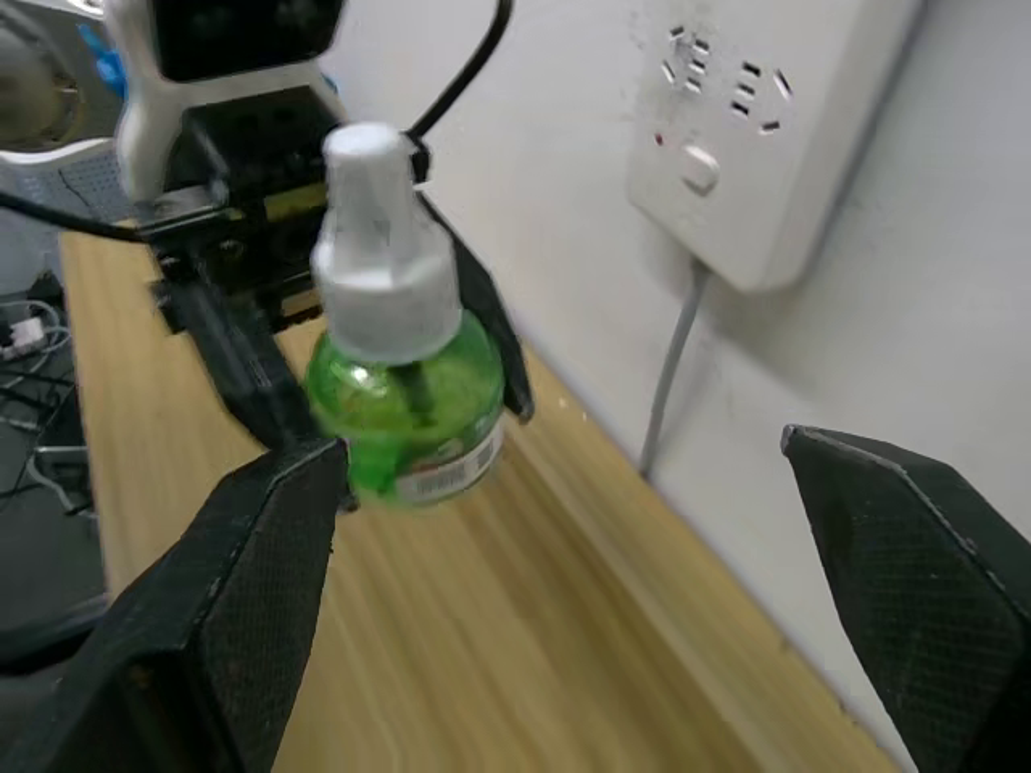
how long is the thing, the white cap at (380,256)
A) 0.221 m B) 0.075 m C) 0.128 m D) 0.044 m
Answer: D
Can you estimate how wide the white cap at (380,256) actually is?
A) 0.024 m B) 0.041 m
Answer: A
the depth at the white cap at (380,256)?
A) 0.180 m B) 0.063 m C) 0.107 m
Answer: C
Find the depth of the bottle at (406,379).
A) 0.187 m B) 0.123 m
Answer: B
